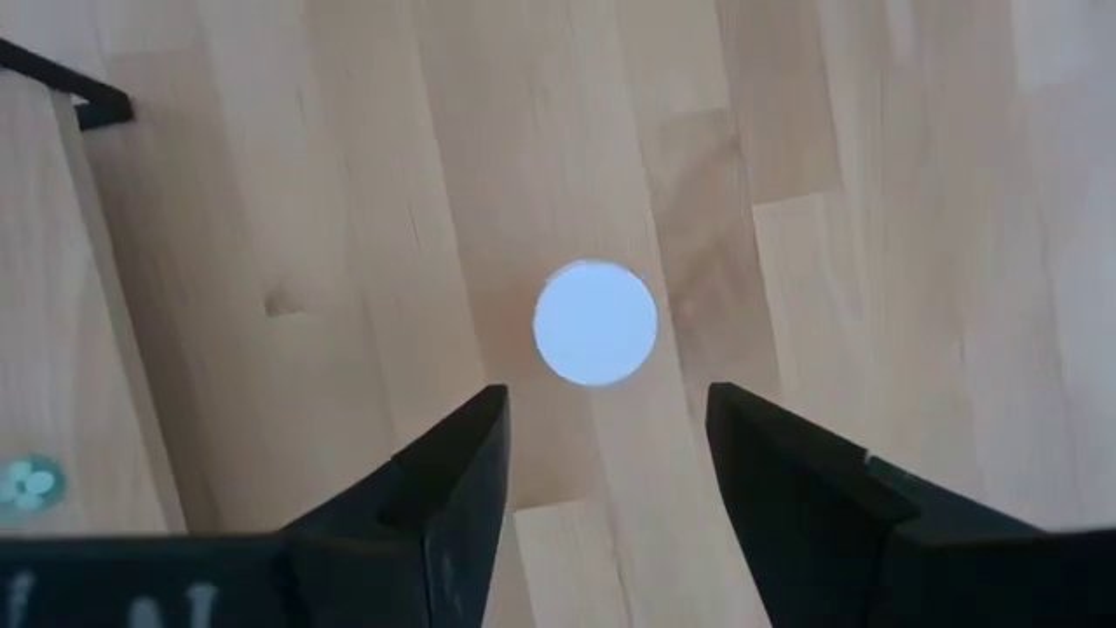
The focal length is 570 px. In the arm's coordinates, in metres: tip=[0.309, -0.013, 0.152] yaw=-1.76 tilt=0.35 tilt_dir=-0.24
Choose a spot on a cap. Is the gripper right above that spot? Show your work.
Cap: at (595, 323)
Spot straight below the gripper: (584, 361)
Offset right in the picture ≈ 0.003 m
Offset up in the picture ≈ 0.014 m
Picture right, in the arm's axes = (cos(yaw), sin(yaw)) = (cos(-1.76), sin(-1.76)) = (-0.188, -0.982)
Picture up, in the arm's axes = (-sin(yaw), cos(yaw)) = (0.982, -0.188)
Move = offset right × picture right + offset up × picture up = 0.003 × (-0.188, -0.982) + 0.014 × (0.982, -0.188) = (0.013, -0.006) m
Target = tip + move = (0.309, -0.013) + (0.013, -0.006) = (0.322, -0.019) m
Distance to move = √(0.013² + (-0.006)²) = 0.014 m
Lined up (within 0.02 m)? 0.014 < 0.02, so yes
